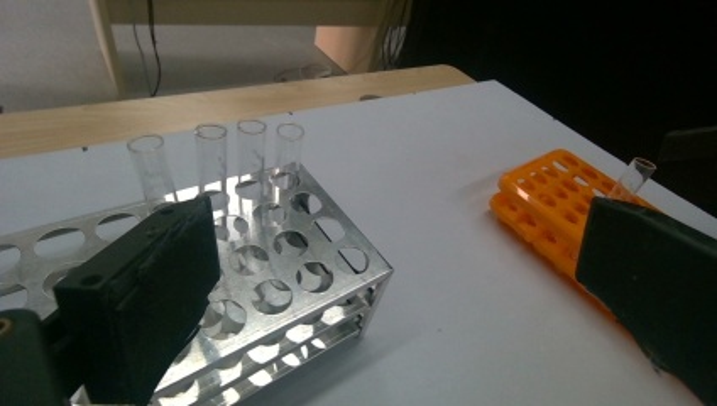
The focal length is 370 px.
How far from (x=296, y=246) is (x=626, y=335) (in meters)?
0.280

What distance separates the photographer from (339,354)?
0.234 m

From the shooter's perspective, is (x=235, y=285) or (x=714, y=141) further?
(x=714, y=141)

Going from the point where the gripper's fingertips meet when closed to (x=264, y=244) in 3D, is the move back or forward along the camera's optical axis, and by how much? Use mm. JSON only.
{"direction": "forward", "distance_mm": 80}

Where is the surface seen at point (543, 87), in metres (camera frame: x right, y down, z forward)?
(0.584, -0.367, 1.152)

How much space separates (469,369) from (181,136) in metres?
0.321

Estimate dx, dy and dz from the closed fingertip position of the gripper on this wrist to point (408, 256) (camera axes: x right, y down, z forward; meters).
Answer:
(0.032, 0.042, 0.194)

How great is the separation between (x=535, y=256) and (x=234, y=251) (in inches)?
10.78

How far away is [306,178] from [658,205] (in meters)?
0.444

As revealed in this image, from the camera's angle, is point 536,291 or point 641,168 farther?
point 536,291

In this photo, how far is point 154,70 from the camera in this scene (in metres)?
1.464

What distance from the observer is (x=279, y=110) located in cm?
45.9

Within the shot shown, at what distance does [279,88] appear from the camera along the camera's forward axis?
501 millimetres

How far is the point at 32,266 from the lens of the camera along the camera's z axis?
0.157m

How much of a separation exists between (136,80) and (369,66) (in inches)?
41.68

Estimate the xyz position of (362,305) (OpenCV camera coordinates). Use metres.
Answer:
(0.002, 0.059, 0.213)

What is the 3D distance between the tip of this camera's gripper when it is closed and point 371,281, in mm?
88

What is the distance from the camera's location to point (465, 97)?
558 mm

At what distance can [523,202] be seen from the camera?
32.4 centimetres

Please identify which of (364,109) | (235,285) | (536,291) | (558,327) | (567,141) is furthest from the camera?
(567,141)

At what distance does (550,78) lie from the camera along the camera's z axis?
1.124 meters

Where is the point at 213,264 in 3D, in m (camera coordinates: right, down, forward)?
(-0.035, 0.015, 0.088)

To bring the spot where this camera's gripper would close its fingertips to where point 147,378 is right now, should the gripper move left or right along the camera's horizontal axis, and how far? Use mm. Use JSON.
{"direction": "left", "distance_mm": 47}

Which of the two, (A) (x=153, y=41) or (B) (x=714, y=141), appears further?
(A) (x=153, y=41)

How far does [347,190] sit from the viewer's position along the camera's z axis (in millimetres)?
349

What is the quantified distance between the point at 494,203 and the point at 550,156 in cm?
8.7

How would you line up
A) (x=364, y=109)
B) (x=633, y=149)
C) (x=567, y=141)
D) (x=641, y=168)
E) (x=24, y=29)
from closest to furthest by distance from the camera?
(x=641, y=168)
(x=364, y=109)
(x=567, y=141)
(x=633, y=149)
(x=24, y=29)
